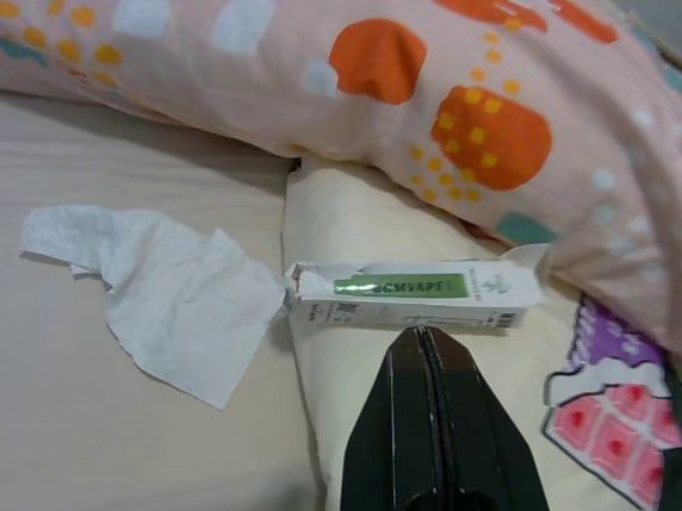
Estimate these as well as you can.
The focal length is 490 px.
### Quick one: depth of the green label in centimetres? Roughly is fine.
27 cm

### From this photo, how wide is the tissue in centimetres? Roughly is fine.
8 cm

### Please tell me the depth of the tissue as seen from the camera. Use centimetres. Roughly is fine.
30 cm

### Tell me how long the tissue is, end to end. Use centimetres. Roughly is fine.
17 cm

### The green label and the tissue: distance in centimetres? Roughly is fine.
15 cm

